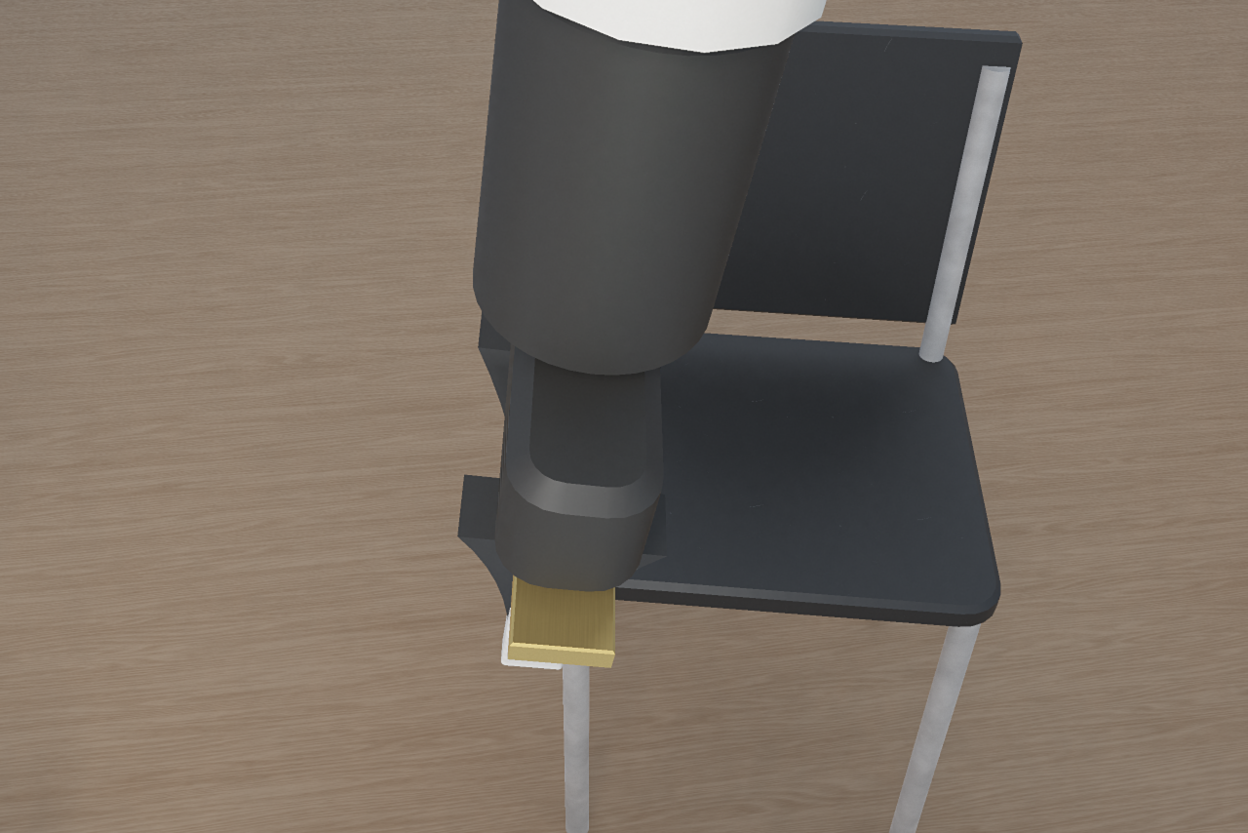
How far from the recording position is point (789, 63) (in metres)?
1.23

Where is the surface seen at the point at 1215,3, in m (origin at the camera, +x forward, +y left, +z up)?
(3.568, -1.729, 1.208)

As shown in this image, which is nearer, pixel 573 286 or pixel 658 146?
pixel 658 146

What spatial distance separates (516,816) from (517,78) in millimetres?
1397

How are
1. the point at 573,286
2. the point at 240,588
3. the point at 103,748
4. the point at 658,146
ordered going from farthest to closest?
the point at 240,588 > the point at 103,748 > the point at 573,286 > the point at 658,146

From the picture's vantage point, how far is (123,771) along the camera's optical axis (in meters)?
1.52

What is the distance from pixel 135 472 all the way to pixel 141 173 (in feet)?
3.29

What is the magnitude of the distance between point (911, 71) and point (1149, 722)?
0.93 meters

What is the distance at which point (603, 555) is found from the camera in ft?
0.75

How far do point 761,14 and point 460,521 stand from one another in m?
0.12

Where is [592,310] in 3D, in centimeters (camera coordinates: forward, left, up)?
(22.1, 0.6, 1.9)

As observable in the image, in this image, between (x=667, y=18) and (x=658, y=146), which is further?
(x=658, y=146)

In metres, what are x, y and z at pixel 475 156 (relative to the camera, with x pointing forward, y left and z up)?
(2.761, 0.336, 0.588)

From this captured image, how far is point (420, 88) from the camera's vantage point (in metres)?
3.03

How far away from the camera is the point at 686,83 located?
186 mm

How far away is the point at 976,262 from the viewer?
2.46 meters

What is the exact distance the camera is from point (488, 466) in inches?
77.28

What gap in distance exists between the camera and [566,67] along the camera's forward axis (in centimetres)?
18.8

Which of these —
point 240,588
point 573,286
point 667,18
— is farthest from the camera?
point 240,588

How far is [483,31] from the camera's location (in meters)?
3.30

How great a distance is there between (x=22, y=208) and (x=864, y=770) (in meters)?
2.06

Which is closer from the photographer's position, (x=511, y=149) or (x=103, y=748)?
(x=511, y=149)

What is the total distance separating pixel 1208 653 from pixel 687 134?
68.72 inches
